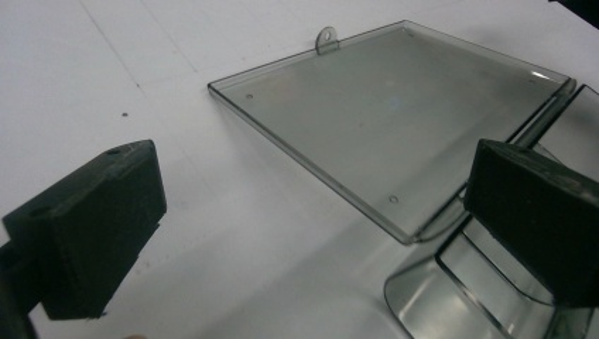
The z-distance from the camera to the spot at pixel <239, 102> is 16.3 centimetres.
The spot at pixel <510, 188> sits 7.3 centimetres from the camera.
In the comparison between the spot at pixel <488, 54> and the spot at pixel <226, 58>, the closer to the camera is the spot at pixel <226, 58>.
